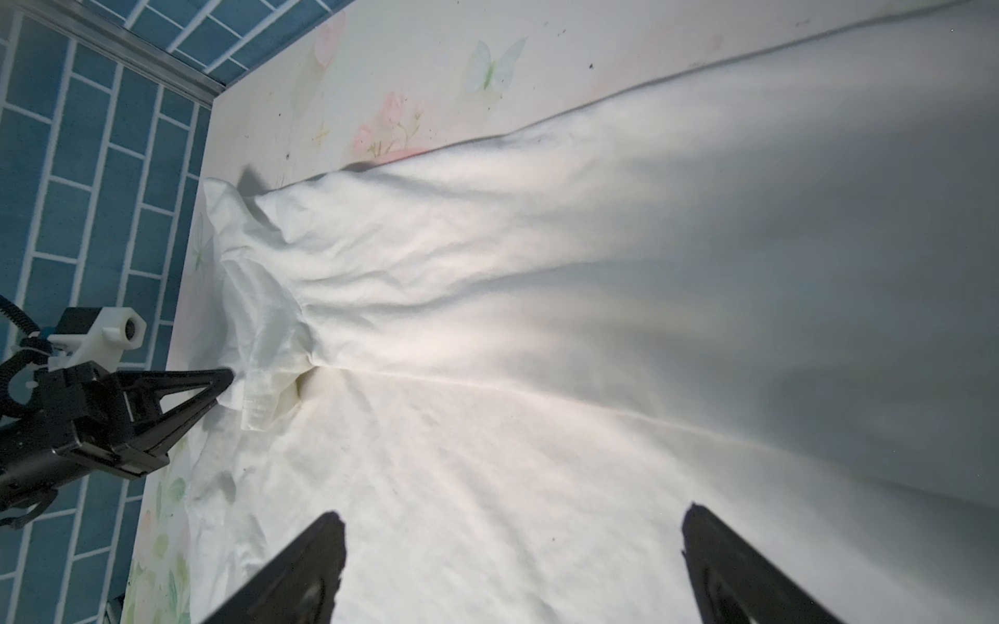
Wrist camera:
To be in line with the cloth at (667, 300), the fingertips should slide 6.8 centimetres to the right.
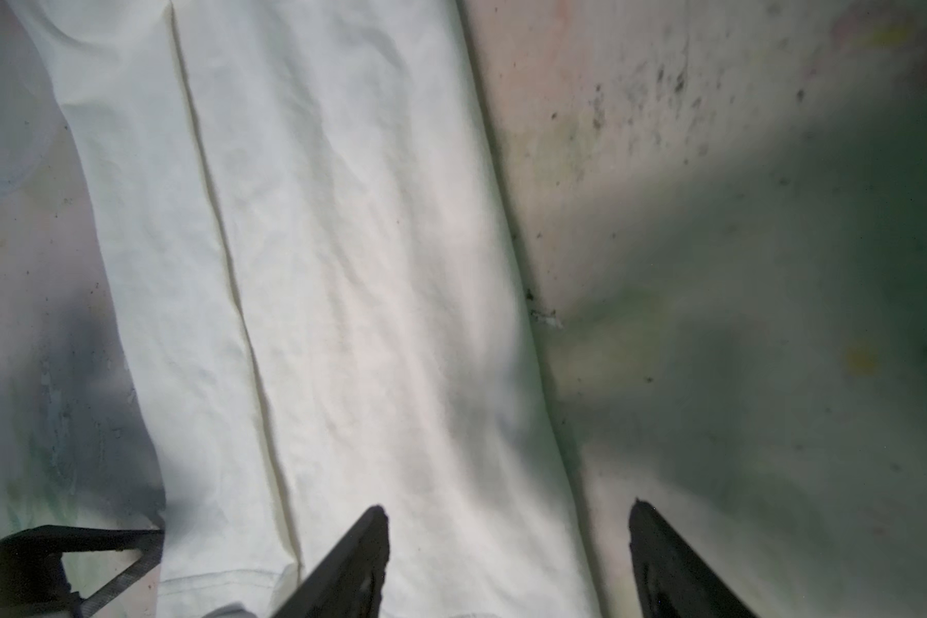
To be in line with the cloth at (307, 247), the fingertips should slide 8.5 centimetres to the left.
